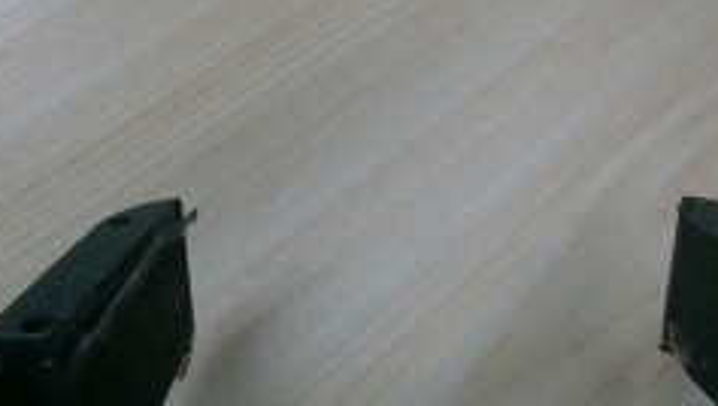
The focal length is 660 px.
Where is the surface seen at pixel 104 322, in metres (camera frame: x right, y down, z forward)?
(-0.026, 0.012, 0.070)

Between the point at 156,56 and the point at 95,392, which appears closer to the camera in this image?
the point at 95,392

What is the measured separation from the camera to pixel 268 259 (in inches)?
4.85

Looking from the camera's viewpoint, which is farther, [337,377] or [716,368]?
[337,377]

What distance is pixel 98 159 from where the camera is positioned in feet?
0.439

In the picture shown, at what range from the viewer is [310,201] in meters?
0.128

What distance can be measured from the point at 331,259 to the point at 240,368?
25 mm

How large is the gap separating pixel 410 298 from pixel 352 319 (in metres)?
0.011

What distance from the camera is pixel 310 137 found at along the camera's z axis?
0.135m

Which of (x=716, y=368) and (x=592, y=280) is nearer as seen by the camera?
(x=716, y=368)

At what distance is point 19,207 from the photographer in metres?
0.129

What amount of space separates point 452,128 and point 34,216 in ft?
0.276

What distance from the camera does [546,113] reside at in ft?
0.445

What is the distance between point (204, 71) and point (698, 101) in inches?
4.16

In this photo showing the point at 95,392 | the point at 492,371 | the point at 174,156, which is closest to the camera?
the point at 95,392

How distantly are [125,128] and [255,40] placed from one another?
3.4cm

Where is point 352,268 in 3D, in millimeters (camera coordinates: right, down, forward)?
(-1, 12, 122)

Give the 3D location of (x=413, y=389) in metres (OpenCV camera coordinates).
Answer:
(0.009, 0.031, 0.112)

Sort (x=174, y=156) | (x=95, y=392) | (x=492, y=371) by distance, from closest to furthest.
1. (x=95, y=392)
2. (x=492, y=371)
3. (x=174, y=156)

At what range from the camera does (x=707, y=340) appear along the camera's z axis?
8.5 cm

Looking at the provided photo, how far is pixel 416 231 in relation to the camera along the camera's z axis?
0.125 m

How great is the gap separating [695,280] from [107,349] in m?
0.073

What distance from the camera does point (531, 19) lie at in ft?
0.483
